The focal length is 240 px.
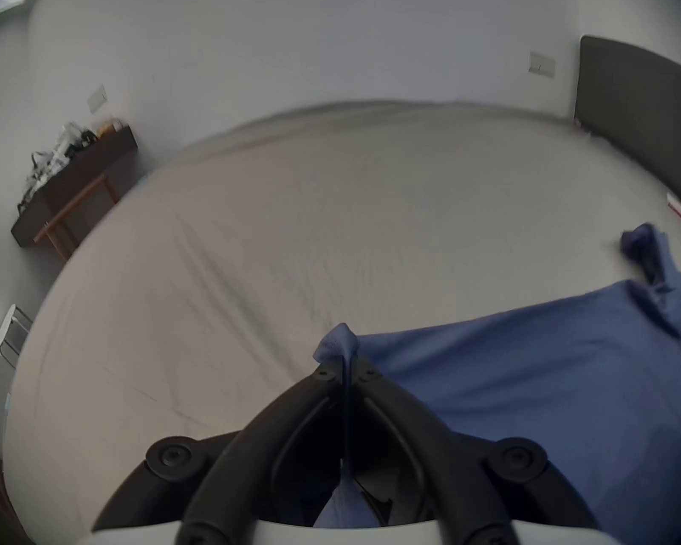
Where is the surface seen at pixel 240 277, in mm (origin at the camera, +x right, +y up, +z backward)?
(-115, -7, -263)

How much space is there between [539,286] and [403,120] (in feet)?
1.996

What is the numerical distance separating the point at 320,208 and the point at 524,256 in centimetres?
27.0

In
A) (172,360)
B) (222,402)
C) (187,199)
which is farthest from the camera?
(187,199)

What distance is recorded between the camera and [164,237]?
1.161 feet

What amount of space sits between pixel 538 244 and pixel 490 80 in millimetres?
969

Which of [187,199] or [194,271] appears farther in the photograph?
[187,199]

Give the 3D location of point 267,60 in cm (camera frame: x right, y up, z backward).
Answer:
(-29.0, 80.4, -65.9)

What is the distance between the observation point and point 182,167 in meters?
0.634

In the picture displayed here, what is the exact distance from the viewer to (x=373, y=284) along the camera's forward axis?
0.231 m

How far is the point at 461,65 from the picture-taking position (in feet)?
2.099

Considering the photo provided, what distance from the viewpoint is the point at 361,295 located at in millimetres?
226

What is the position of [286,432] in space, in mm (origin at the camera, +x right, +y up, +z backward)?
(-16, -46, -59)

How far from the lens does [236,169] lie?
50.2 centimetres

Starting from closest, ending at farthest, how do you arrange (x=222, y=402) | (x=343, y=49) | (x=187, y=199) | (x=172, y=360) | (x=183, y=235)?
(x=222, y=402) → (x=172, y=360) → (x=183, y=235) → (x=187, y=199) → (x=343, y=49)

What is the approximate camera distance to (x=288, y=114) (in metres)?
0.806

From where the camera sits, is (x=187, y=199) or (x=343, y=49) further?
(x=343, y=49)

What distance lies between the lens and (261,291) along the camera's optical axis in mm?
245

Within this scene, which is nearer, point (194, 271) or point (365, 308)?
point (365, 308)

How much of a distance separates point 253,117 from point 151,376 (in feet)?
3.325

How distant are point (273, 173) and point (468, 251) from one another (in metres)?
0.382

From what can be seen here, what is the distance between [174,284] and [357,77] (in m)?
0.935

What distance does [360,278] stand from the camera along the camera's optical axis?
9.39 inches
